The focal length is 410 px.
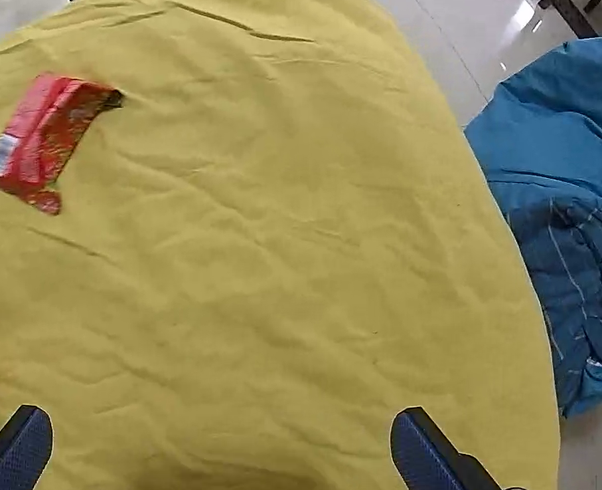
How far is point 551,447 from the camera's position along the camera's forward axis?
0.792 ft

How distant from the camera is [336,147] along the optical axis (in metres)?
0.259

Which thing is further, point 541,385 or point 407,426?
point 541,385

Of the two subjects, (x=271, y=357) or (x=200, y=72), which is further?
(x=200, y=72)

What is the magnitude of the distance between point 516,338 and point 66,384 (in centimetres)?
30.5

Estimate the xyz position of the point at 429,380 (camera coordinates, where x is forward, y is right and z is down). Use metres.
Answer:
(0.235, 0.082, 0.080)

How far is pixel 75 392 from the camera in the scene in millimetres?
222

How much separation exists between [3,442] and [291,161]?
0.221 meters

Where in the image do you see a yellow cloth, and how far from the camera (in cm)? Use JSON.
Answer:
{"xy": [257, 239], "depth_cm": 24.8}

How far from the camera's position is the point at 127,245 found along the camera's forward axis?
245 millimetres

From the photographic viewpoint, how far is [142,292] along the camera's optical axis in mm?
239

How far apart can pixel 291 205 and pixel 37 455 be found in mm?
199

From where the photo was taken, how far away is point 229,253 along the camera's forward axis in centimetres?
24.6

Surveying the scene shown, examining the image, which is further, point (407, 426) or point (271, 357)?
point (271, 357)

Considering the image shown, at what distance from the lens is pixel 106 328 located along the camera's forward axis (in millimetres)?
232

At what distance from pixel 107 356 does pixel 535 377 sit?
295 mm

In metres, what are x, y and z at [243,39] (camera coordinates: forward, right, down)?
(0.276, -0.035, -0.154)

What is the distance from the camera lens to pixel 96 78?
0.879ft
